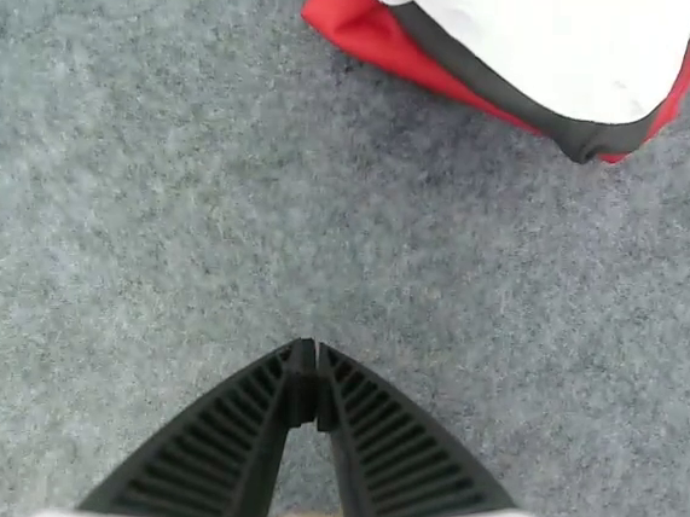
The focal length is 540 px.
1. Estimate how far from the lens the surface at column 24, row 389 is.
24.3 cm
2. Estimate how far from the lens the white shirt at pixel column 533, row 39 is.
17.1 cm
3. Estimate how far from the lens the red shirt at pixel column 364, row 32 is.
21.8 cm
